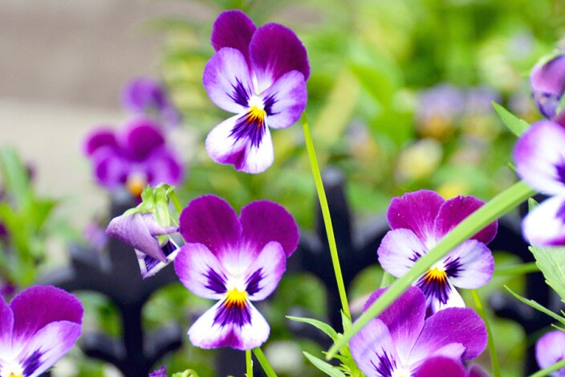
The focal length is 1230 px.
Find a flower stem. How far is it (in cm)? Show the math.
Position in the image: (326, 216)
Edge pixels: (303, 113), (350, 317)
Apparent span = √((350 − 303)² + (317 − 113)²) = 209 px
Physical span ≈ 4.7 cm
Depth = focal length × physical span ÷ apparent span = 1230 × 4.7 ÷ 209 = 27.7 cm
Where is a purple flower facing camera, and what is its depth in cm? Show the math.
Position in the image: (253, 88)
Edge pixels: (246, 170), (259, 27)
Apparent span = √((259 − 246)² + (170 − 27)²) = 144 px
Physical span ≈ 3.3 cm
Depth = focal length × physical span ÷ apparent span = 1230 × 3.3 ÷ 144 = 28.2 cm
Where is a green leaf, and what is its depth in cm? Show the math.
Position in the image: (511, 120)
Edge pixels: (492, 103), (524, 132)
Apparent span = √((524 − 492)² + (132 − 103)²) = 43 px
Physical span ≈ 1.0 cm
Depth = focal length × physical span ÷ apparent span = 1230 × 1.0 ÷ 43 = 28.6 cm
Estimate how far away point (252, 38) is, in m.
0.28
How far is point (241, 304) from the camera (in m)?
0.28
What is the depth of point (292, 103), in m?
0.28
